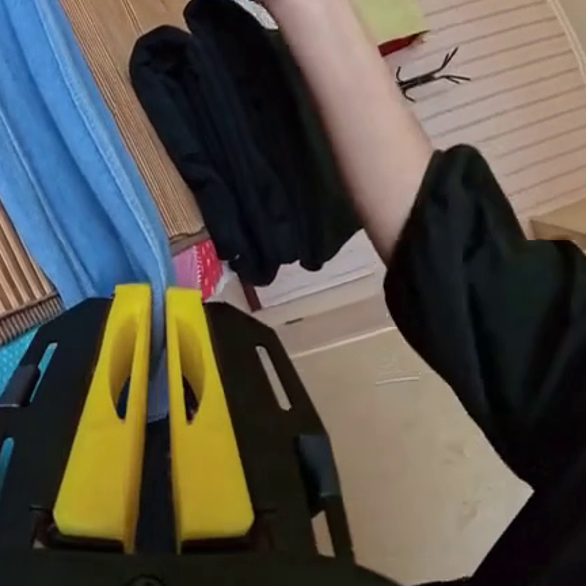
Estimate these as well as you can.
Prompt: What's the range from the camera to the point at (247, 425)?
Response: 3.2 inches

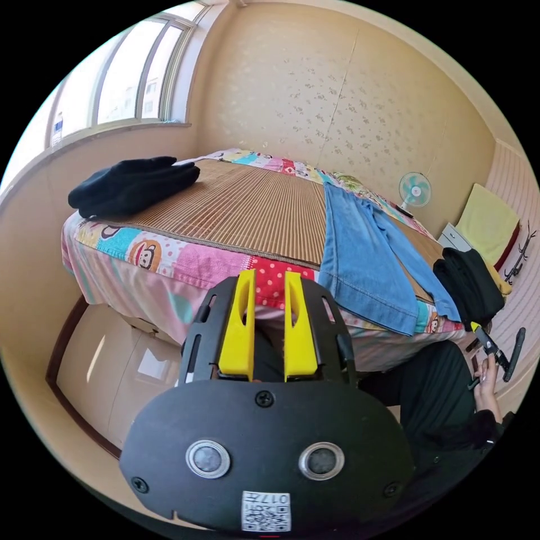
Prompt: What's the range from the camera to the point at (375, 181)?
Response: 49.3 inches

